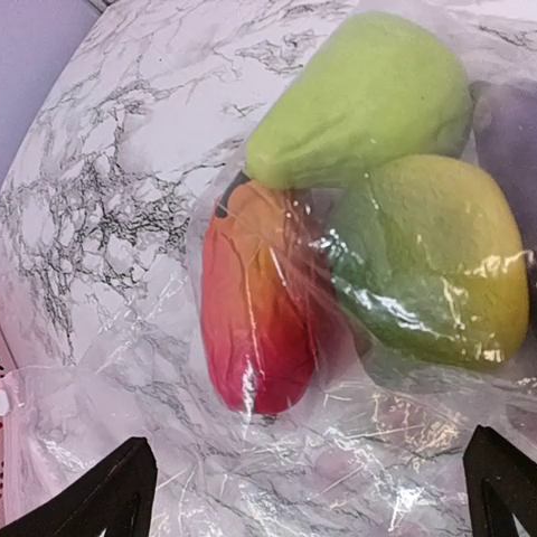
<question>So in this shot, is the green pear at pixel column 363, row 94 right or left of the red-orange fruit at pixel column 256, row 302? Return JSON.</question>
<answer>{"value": "right"}</answer>
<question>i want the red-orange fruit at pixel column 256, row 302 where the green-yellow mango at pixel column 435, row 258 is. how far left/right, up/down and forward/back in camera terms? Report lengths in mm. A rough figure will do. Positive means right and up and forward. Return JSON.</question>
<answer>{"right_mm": 47, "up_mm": 14, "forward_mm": -43}</answer>
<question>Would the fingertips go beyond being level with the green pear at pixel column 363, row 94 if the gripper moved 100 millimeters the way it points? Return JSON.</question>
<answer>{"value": true}</answer>
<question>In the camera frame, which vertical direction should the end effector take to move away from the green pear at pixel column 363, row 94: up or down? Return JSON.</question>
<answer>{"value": "down"}</answer>
